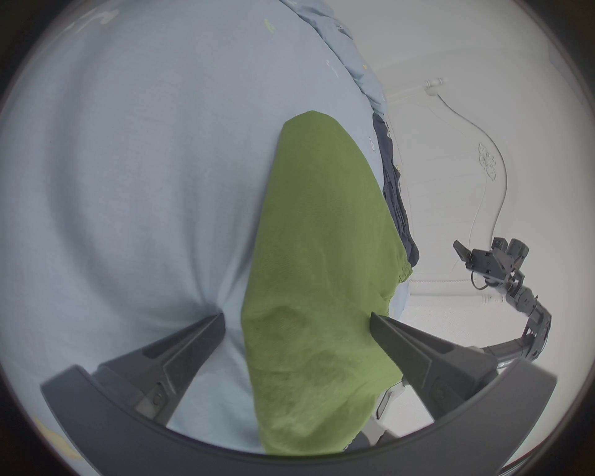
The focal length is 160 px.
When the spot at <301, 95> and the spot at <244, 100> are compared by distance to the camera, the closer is the spot at <244, 100>.
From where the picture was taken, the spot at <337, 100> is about 22.8 cm away.
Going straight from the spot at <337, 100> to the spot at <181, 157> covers 29.4 cm.
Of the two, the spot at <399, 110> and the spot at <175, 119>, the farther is the spot at <399, 110>.
